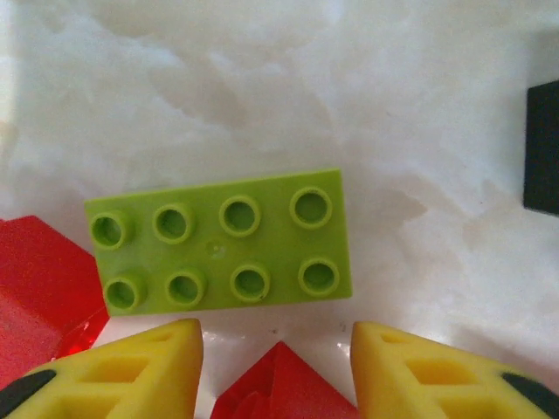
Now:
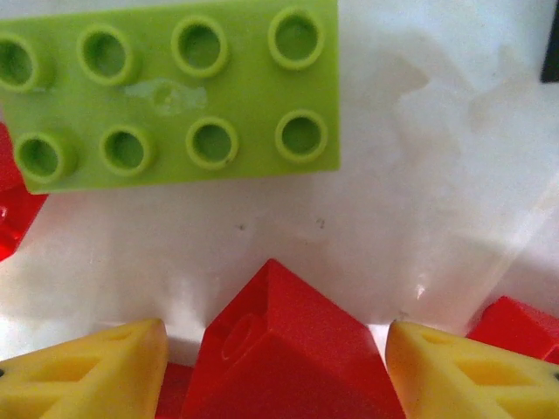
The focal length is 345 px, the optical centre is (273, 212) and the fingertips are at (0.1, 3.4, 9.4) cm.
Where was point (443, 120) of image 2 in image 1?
[442, 240]
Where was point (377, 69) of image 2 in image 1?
[382, 204]
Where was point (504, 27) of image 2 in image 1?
[484, 167]
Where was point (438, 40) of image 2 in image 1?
[432, 179]
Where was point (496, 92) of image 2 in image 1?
[485, 216]
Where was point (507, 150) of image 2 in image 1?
[503, 262]
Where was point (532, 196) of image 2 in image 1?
[533, 300]
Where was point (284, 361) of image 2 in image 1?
out of view
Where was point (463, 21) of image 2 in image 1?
[449, 165]
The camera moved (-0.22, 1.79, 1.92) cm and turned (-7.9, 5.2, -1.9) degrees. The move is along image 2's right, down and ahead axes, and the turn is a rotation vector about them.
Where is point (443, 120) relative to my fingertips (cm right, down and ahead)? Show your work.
Same point in image 1: (442, 240)
Lens distortion: small
Corrected for the turn = (442, 240) rotated by (7.9, -5.2, 1.9) degrees = (404, 197)
Parallax in y = 197 − 120 = 77 px
Pixels from centre = 197 − 212 = -15 px
Depth = (focal length × move down − pixels from centre × move ahead) ÷ parallax = (345 × 1.79 − (-15) × 1.92) ÷ 77 = (617.55 − (-28.8)) ÷ 77 = 646.35 ÷ 77 = 8.4 cm
Right of the camera = (x − centre x) × depth ÷ focal length = (443 − 273) × 8.4 ÷ 345 = 4.1 cm
Down from the camera = (y − centre y) × depth ÷ focal length = (120 − 212) × 8.4 ÷ 345 = -2.2 cm
From the fingertips = (right, down, depth) − fingertips = (4.1, -2.2, 8.4) − (0.1, 3.4, 9.4) = (4.0, -5.6, -1.0) cm
Would closing now pinch that exact spot? no
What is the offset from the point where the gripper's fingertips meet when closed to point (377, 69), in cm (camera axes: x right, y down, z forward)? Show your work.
Same point in image 1: (382, 204)
Lens distortion: small
Corrected for the turn = (382, 204) rotated by (7.9, -5.2, 1.9) degrees = (350, 160)
Parallax in y = 160 − 69 = 91 px
Pixels from centre = 160 − 212 = -52 px
Depth = (focal length × move down − pixels from centre × move ahead) ÷ parallax = (345 × 1.79 − (-52) × 1.92) ÷ 91 = (617.55 − (-99.84)) ÷ 91 = 717.39 ÷ 91 = 7.9 cm
Right of the camera = (x − centre x) × depth ÷ focal length = (377 − 273) × 7.9 ÷ 345 = 2.4 cm
Down from the camera = (y − centre y) × depth ÷ focal length = (69 − 212) × 7.9 ÷ 345 = -3.3 cm
From the fingertips = (right, down, depth) − fingertips = (2.4, -3.3, 7.9) − (0.1, 3.4, 9.4) = (2.3, -6.7, -1.5) cm
Would closing now pinch that exact spot? no
